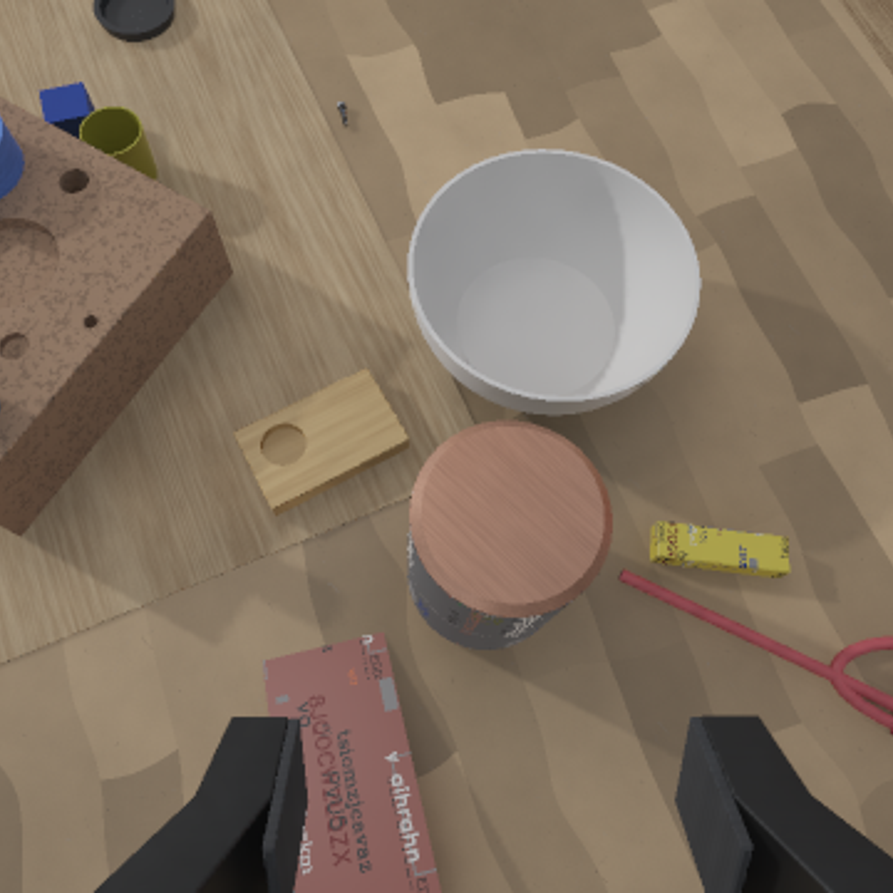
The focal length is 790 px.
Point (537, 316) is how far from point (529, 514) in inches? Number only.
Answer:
7
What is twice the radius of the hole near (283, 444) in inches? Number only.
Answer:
1
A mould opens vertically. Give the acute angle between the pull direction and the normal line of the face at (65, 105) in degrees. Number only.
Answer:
1
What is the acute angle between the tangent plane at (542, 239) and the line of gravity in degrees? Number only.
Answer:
40
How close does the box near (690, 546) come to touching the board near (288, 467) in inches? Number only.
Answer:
5
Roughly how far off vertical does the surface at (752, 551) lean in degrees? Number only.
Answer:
90
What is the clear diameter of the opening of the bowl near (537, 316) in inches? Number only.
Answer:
5
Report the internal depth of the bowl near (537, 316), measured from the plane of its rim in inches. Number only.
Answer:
2
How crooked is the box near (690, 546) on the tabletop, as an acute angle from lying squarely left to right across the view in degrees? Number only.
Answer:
6
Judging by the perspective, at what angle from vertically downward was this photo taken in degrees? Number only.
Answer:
21
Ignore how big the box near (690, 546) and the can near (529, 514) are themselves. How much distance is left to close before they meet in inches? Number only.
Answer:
2
